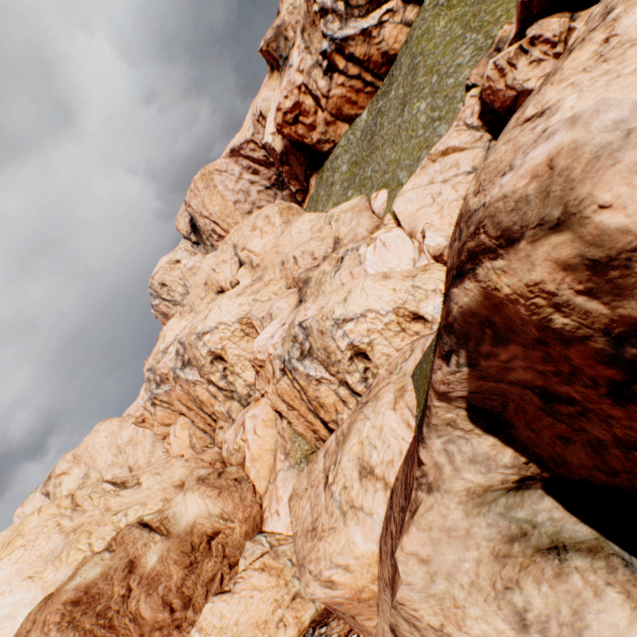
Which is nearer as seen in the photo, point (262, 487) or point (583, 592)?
point (583, 592)

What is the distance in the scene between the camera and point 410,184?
92.2 feet

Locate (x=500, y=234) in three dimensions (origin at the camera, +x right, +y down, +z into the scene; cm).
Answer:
(79, -37, 139)

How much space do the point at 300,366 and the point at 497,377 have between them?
71.3ft

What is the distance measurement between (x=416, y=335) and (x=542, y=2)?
2069 centimetres

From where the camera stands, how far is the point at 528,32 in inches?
771

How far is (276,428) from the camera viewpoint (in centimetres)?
3031

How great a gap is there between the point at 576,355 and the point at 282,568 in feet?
86.7

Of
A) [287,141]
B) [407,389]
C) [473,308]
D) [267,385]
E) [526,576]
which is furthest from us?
[287,141]

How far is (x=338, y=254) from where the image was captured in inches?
1258

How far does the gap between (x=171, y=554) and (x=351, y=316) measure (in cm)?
2018

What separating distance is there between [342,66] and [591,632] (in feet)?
182

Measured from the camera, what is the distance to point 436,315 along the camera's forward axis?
69.0ft

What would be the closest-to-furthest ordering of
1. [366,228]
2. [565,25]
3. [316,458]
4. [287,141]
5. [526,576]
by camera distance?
1. [526,576]
2. [316,458]
3. [565,25]
4. [366,228]
5. [287,141]

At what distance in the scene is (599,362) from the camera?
1203 mm

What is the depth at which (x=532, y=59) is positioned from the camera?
19.1 metres

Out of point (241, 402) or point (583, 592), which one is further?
point (241, 402)

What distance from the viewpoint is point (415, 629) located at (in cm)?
246

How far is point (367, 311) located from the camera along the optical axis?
70.0 feet

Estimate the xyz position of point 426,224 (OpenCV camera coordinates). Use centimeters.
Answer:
(828, -721, 2441)

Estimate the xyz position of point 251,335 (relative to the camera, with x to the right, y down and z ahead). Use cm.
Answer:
(-879, 228, 4169)

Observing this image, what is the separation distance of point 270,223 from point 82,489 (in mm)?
42252

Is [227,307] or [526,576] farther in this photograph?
[227,307]
